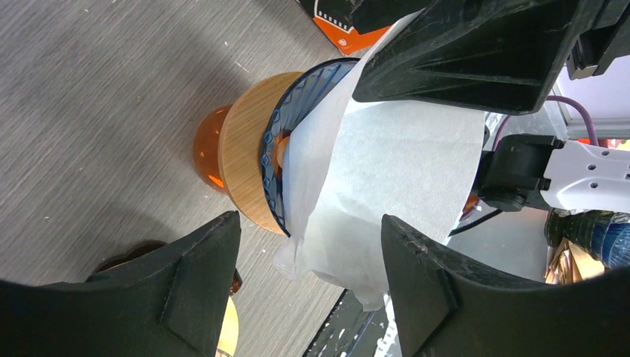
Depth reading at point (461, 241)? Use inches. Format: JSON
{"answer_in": 20.6}
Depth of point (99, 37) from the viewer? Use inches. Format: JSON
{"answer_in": 9.9}
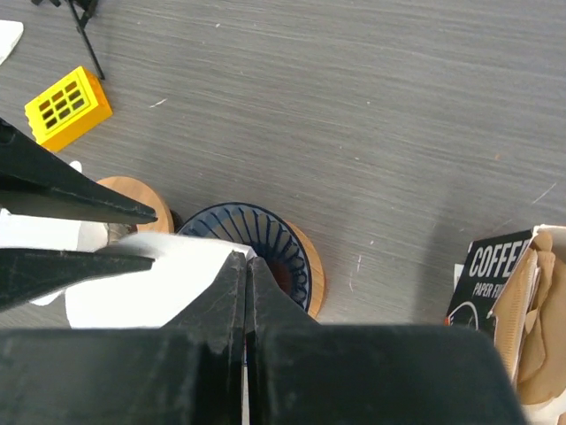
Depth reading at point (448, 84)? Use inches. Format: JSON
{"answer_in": 16.4}
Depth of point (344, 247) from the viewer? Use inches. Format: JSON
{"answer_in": 16.1}
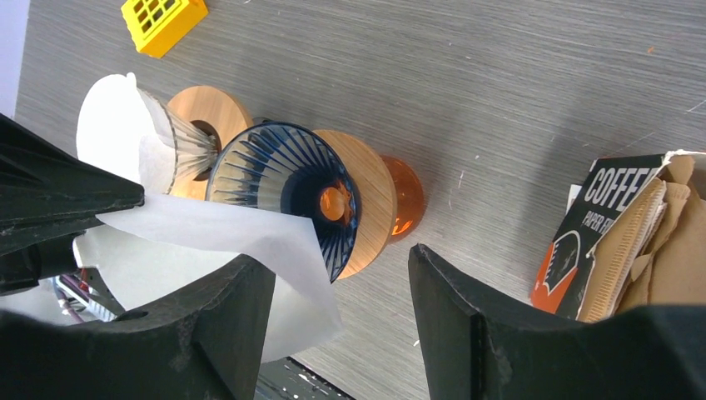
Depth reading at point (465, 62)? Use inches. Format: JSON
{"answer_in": 13.0}
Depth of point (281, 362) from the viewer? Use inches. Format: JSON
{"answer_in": 17.1}
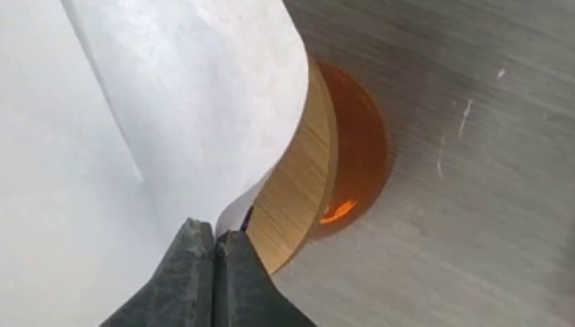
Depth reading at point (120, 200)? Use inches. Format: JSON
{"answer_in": 6.2}
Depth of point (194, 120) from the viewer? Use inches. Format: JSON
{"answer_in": 6.0}
